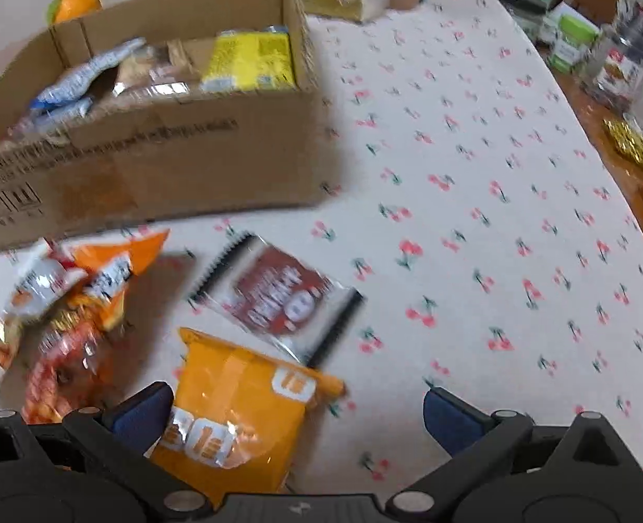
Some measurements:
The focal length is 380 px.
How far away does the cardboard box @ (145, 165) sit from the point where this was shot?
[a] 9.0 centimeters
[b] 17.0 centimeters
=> [b] 17.0 centimeters
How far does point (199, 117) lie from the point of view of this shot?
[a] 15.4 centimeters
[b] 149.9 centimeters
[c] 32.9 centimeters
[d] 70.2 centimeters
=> [a] 15.4 centimeters
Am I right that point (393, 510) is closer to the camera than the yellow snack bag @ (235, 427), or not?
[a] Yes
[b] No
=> [a] Yes
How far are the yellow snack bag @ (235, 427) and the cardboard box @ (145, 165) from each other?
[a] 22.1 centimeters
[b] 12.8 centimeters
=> [b] 12.8 centimeters
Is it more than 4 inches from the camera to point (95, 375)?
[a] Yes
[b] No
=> [a] Yes
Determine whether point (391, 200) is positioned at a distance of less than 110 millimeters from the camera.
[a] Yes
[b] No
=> [b] No
